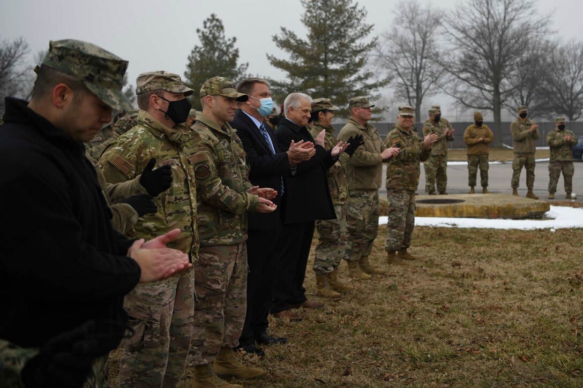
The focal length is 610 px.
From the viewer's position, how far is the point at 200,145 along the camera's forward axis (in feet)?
14.2

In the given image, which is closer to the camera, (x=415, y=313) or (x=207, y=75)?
(x=415, y=313)

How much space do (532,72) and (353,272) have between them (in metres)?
49.5

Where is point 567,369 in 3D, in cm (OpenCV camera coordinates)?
(209, 133, 465)

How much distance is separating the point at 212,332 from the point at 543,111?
56.6 meters

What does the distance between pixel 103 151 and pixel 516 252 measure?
22.2ft

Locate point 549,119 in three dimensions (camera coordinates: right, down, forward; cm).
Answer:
(2412, -701, 5738)

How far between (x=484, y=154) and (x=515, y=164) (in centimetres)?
80

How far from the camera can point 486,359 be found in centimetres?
496

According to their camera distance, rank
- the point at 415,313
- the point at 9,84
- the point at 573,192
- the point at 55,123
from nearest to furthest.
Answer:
1. the point at 55,123
2. the point at 415,313
3. the point at 573,192
4. the point at 9,84

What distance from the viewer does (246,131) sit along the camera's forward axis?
18.1ft

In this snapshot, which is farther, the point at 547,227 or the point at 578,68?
the point at 578,68

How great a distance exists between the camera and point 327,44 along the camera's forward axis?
35.0 m

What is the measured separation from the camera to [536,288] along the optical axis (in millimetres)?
7008

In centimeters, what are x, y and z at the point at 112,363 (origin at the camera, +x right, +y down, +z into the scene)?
(-150, 142, 515)

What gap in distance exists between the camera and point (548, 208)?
1168 centimetres

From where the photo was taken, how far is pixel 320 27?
34.7 m

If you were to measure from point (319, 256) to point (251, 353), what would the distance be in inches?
83.2

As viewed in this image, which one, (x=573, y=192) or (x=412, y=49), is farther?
(x=412, y=49)

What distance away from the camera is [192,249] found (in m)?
3.78

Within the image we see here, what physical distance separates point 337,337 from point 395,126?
3.90 meters

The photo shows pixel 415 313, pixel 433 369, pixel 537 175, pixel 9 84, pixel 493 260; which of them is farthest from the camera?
pixel 9 84

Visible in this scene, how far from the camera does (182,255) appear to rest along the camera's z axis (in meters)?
2.34
